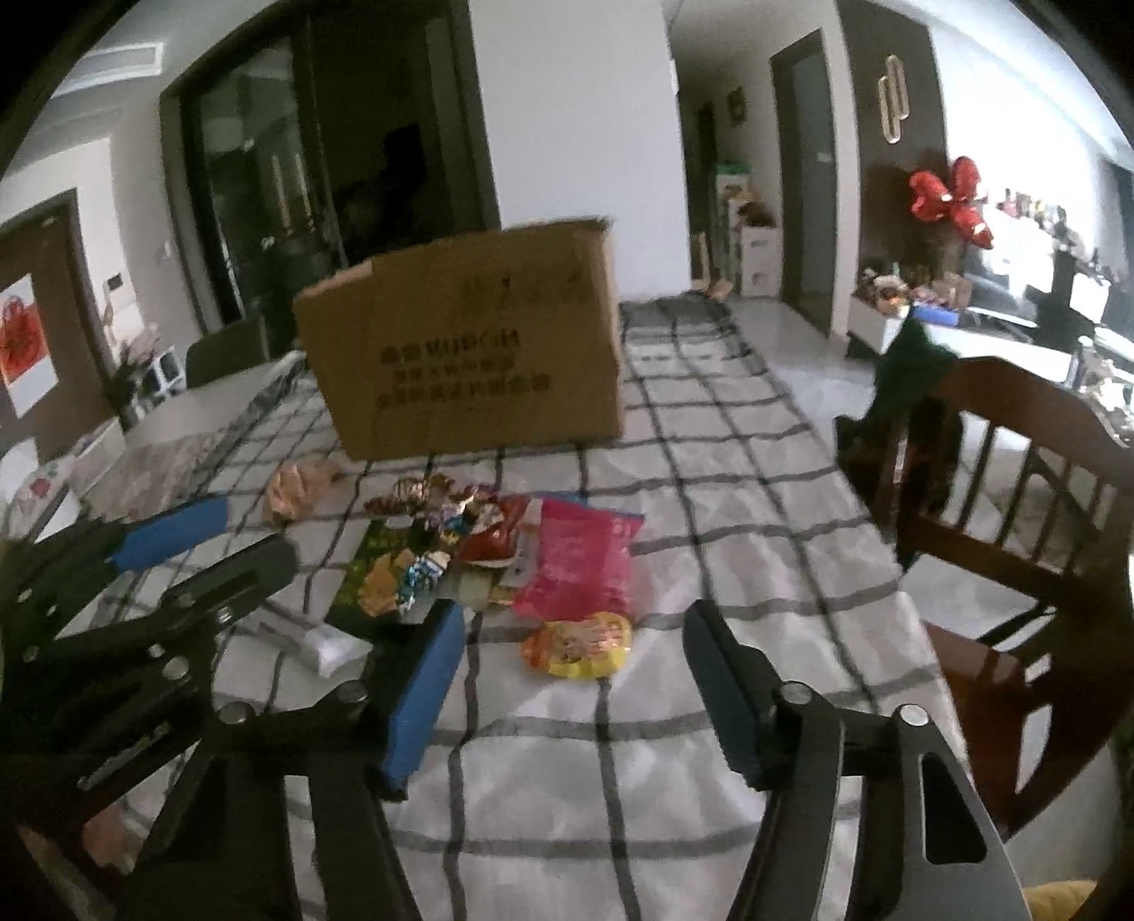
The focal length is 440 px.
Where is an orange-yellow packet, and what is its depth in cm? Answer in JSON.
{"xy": [582, 645], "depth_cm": 17.4}
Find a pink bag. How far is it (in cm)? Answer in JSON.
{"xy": [582, 567], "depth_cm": 20.0}
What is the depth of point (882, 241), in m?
1.639
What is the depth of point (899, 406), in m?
0.312
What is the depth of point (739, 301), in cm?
302.7
